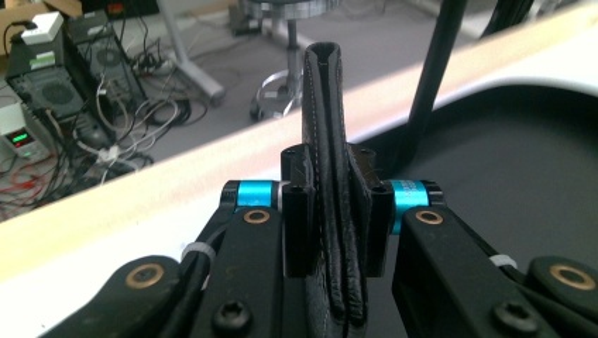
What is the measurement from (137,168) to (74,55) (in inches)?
18.45

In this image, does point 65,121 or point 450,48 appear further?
point 65,121

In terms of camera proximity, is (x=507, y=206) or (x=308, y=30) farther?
(x=308, y=30)

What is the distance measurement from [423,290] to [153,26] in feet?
7.542

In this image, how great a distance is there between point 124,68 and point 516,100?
4.527 feet

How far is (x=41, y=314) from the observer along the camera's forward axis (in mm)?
164

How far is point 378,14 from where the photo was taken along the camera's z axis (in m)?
1.987

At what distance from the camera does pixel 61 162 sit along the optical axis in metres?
1.156

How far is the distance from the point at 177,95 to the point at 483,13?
1651 millimetres

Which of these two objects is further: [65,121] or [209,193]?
[65,121]

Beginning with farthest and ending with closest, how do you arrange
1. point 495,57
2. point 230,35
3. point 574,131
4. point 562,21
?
1. point 230,35
2. point 562,21
3. point 495,57
4. point 574,131

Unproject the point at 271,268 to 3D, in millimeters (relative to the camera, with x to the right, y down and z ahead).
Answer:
(-6, 20, 61)

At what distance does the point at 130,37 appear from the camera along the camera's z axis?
1.826 meters

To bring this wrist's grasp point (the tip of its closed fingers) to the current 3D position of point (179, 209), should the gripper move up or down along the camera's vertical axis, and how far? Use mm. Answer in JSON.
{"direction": "down", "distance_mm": 20}

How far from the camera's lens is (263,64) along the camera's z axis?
1608mm

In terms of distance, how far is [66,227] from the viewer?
20.2cm

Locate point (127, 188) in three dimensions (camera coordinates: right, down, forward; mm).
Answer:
(-128, 14, 226)

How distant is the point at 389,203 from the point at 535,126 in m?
0.239

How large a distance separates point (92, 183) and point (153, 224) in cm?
110.2

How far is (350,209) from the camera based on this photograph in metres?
0.089

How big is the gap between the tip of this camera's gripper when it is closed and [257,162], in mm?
137

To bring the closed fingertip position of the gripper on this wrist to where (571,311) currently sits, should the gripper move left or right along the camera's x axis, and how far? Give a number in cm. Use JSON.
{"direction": "right", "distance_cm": 3.8}

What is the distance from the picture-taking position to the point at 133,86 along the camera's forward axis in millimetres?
1300

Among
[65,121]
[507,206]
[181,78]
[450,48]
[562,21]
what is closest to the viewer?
[450,48]

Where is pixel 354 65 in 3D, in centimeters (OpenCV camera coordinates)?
(28.1, -52.7, 155.3)

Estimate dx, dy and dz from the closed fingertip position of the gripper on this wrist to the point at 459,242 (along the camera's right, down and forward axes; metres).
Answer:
(0.025, 0.009, -0.047)

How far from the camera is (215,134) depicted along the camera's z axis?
123.6cm
